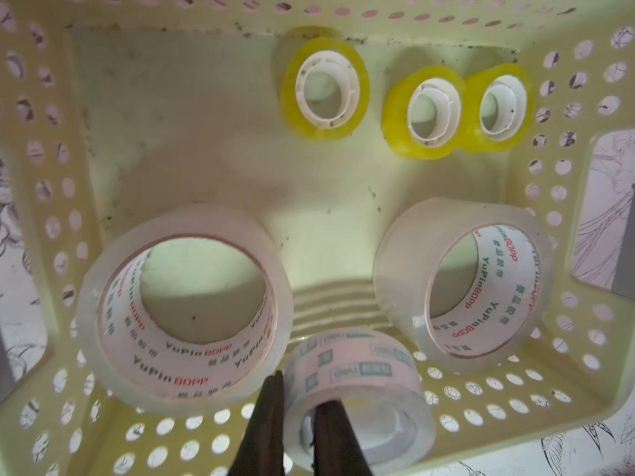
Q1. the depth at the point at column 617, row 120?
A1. 14.3 centimetres

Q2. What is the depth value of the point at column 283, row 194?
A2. 17.0 centimetres

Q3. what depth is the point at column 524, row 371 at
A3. 18.9 centimetres

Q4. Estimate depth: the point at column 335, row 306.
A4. 19.8 centimetres

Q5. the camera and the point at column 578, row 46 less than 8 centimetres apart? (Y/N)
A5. N

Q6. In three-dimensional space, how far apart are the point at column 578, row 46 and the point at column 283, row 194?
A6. 17.2 centimetres

